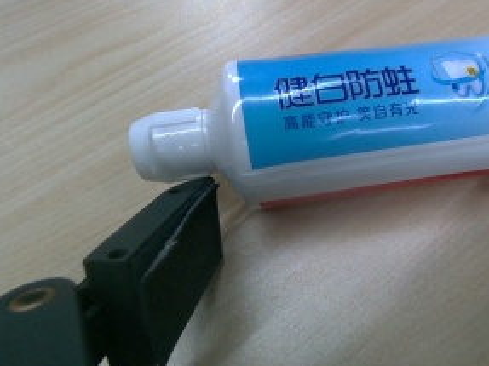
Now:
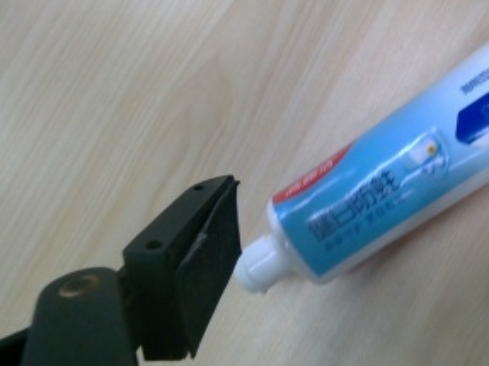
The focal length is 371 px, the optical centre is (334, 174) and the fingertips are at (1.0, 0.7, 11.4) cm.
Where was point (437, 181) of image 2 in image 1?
[468, 106]
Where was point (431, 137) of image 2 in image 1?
[475, 60]
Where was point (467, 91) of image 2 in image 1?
out of view
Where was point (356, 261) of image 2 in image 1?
[324, 173]
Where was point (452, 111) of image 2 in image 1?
out of view
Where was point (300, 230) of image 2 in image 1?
[261, 86]
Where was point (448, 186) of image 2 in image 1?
[477, 126]
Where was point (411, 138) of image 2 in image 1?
[450, 51]
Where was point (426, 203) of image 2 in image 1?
[442, 135]
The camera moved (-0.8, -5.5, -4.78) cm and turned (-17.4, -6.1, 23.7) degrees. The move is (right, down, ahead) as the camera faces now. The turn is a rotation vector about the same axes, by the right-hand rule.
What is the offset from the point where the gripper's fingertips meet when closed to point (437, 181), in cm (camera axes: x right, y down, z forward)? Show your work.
Same point in image 1: (468, 106)
Lens distortion: small
With the camera's turn undone = (468, 106) rotated by (17.4, 6.1, -23.7) degrees = (464, -94)
Disparity in y = -94 - 181 = -275 px
Pixels from centre = -94 - 174 = -268 px
Depth = (focal length × move down - pixels from centre × move ahead) / disparity = (371 × (-5.5) - (-268) × (-4.78)) / (-275) = (-2040.5 - 1281.04) / (-275) = -3321.54 / (-275) = 12.1 cm
Right of the camera = (x - centre x) × depth / focal length = (437 - 334) × 12.1 / 371 = 3.4 cm
Down from the camera = (y - centre y) × depth / focal length = (181 - 174) × 12.1 / 371 = 0.2 cm
From the fingertips = (right, down, depth) - fingertips = (3.4, 0.2, 12.1) - (1.0, 0.7, 11.4) = (2.4, -0.5, 0.7) cm
Between the fingers? maybe
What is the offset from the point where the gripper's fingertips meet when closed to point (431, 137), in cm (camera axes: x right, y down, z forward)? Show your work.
Same point in image 1: (475, 60)
Lens distortion: small
With the camera's turn undone = (475, 60) rotated by (17.4, 6.1, -23.7) degrees = (454, -159)
Disparity in y = -159 - 137 = -296 px
Pixels from centre = -159 - 174 = -333 px
Depth = (focal length × move down - pixels from centre × move ahead) / disparity = (371 × (-5.5) - (-333) × (-4.78)) / (-296) = (-2040.5 - 1591.74) / (-296) = -3632.24 / (-296) = 12.3 cm
Right of the camera = (x - centre x) × depth / focal length = (431 - 334) × 12.3 / 371 = 3.2 cm
Down from the camera = (y - centre y) × depth / focal length = (137 - 174) × 12.3 / 371 = -1.2 cm
From the fingertips = (right, down, depth) - fingertips = (3.2, -1.2, 12.3) - (1.0, 0.7, 11.4) = (2.2, -1.9, 0.9) cm
Between the fingers? maybe
